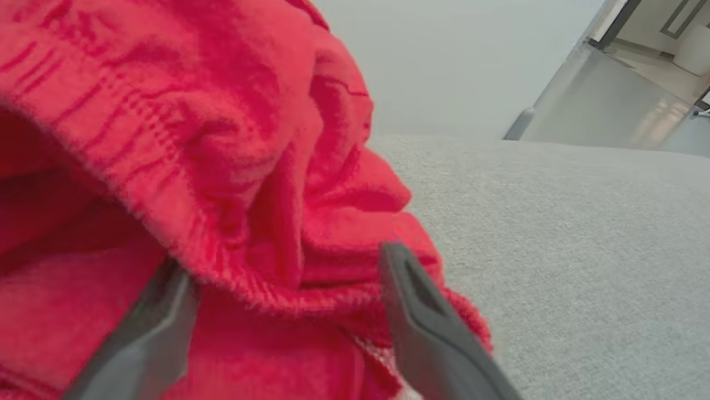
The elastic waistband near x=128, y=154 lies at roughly 7.5 centimeters from the camera.
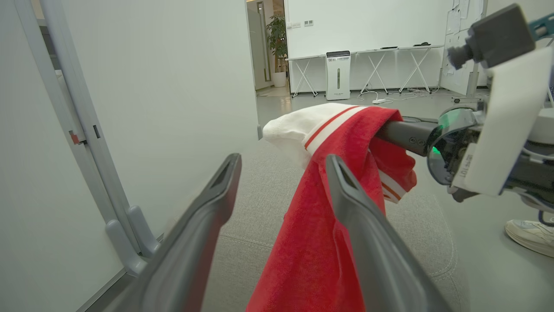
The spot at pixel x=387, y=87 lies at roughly 347.6 centimeters from the camera.
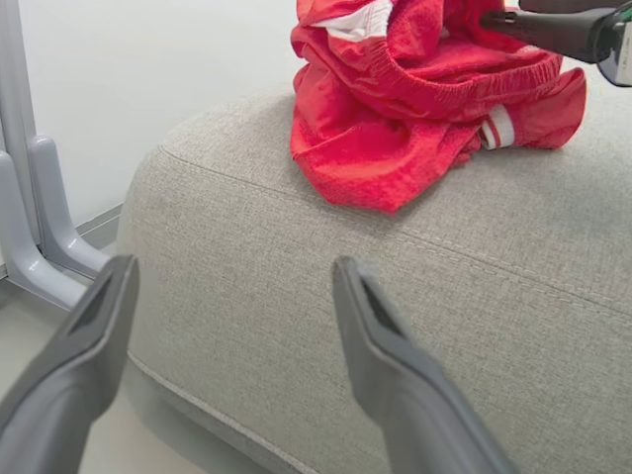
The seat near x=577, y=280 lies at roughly 29.2 centimeters from the camera.
